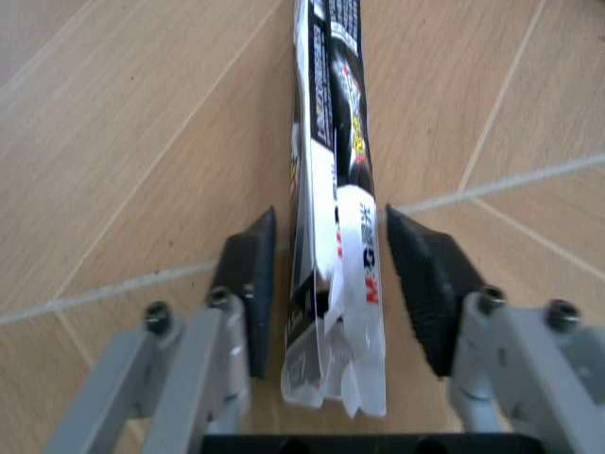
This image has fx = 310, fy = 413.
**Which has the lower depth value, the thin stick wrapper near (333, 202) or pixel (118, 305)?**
The thin stick wrapper near (333, 202).

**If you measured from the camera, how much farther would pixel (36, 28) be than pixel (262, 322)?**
0.152 m.

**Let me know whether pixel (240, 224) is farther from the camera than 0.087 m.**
Yes.

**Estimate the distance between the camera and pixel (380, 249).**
0.152 m.

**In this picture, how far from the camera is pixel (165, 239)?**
0.167 m.

